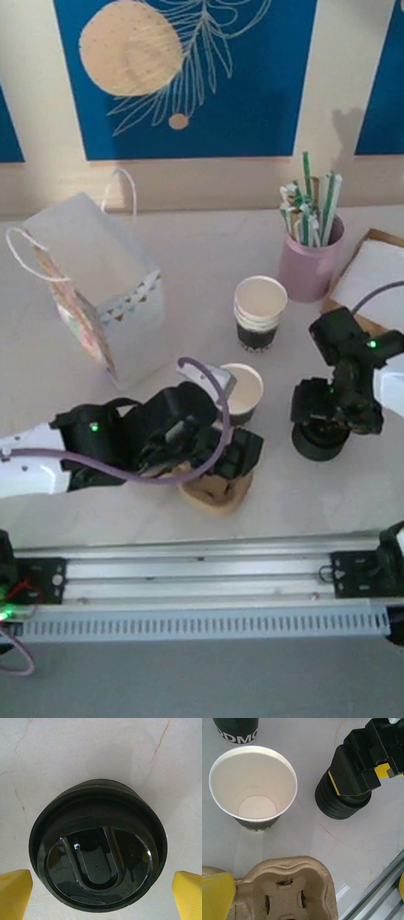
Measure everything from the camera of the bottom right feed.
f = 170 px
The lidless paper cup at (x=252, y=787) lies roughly 0.20 metres from the fingertips.
